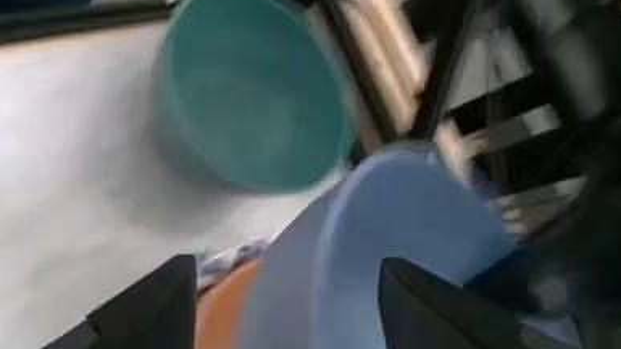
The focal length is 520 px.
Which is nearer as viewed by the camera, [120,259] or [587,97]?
[120,259]

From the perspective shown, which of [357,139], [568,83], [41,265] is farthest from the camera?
[568,83]

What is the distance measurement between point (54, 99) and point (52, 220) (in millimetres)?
80

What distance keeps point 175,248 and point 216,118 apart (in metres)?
0.102

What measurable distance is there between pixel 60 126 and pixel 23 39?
0.062 metres

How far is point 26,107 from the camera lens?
0.303 metres

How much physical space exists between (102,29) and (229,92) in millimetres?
102

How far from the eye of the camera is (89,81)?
33.8 centimetres

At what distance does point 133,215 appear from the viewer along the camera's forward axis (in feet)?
1.086

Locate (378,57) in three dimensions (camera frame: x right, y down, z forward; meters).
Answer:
(0.064, -0.115, 0.533)

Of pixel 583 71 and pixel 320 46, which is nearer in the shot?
pixel 320 46

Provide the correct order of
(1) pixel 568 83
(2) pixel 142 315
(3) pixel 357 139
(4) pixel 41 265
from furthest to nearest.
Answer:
1. (1) pixel 568 83
2. (3) pixel 357 139
3. (4) pixel 41 265
4. (2) pixel 142 315

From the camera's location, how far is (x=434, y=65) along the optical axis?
0.406 m

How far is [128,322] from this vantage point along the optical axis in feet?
0.230

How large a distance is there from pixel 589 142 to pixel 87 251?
2.245ft

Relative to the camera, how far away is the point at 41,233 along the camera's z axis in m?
0.289

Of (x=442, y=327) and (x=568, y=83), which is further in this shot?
(x=568, y=83)

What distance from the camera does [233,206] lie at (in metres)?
0.388

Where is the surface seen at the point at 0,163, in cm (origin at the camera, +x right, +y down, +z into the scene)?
(-18.2, -0.6, 28.4)

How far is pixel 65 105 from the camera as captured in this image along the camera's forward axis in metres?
0.321

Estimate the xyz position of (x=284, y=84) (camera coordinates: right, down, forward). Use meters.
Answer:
(-0.021, -0.068, 0.400)

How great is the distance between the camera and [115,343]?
6.3 centimetres

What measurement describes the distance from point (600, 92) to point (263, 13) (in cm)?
56.3
